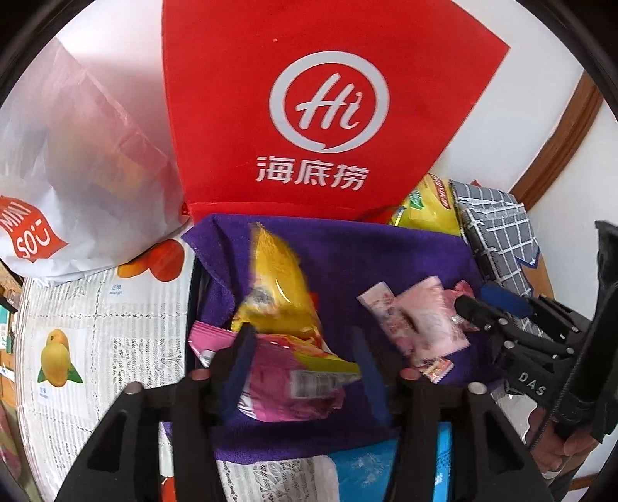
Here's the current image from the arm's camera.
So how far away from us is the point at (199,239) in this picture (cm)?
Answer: 19.5 cm
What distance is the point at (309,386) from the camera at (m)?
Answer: 0.116 m
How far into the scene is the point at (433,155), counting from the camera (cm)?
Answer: 17.5 cm
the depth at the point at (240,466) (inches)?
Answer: 5.6 in
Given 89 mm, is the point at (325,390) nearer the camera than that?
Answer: no
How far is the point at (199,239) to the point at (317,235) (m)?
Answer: 0.117 m
